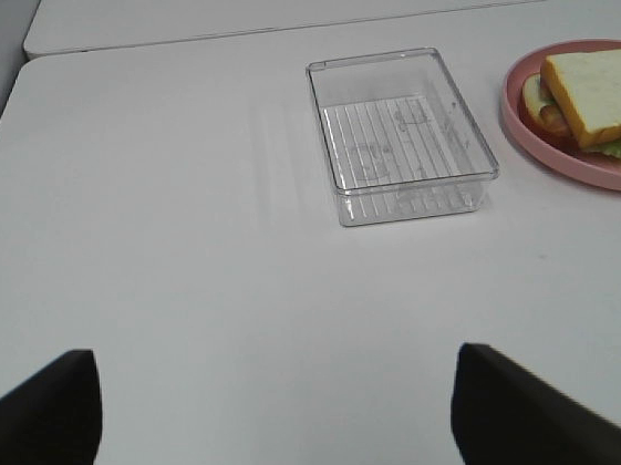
The gripper's remaining advance to be level with the plate at (592, 168) is 352 mm.
Taken left-right from the claw, the plate at (592, 168) is located 274 mm to the right.
